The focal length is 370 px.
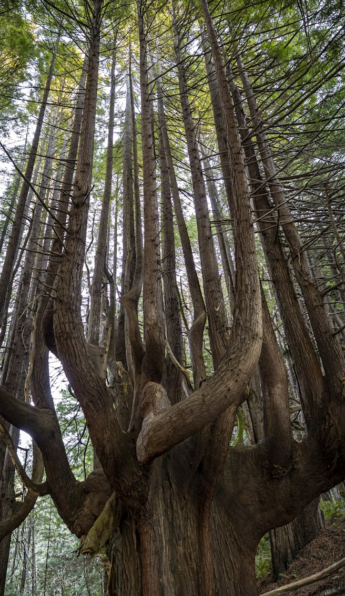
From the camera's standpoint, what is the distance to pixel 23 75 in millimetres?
8503

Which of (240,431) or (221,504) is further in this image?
(240,431)

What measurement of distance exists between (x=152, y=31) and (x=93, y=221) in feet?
14.4

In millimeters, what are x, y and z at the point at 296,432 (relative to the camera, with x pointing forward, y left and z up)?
(10795, -3610, -3951)

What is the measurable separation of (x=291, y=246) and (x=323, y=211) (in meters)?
0.53

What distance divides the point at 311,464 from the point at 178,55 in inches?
269

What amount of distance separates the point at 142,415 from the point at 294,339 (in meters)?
1.94

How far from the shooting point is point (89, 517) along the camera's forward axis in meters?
3.82

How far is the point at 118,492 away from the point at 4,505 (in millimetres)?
2719

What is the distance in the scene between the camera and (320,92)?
6.75 metres

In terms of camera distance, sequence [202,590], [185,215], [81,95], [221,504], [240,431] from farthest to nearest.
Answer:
[185,215], [81,95], [240,431], [221,504], [202,590]

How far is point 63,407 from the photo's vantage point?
30.9 feet

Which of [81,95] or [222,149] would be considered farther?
[81,95]

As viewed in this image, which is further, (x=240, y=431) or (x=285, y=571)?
(x=285, y=571)

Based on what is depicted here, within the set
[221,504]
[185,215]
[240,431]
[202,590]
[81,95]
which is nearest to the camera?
[202,590]

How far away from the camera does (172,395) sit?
469 centimetres

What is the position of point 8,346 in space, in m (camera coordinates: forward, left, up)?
(5.87, 2.69, -0.80)

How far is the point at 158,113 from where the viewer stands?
6987 mm

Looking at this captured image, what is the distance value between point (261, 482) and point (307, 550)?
11.0 feet

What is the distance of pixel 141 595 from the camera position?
340cm

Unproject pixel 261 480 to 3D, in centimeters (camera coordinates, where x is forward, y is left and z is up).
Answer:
(406, -98, -202)

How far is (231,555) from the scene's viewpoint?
3.87 m

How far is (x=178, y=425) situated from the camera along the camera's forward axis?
295cm
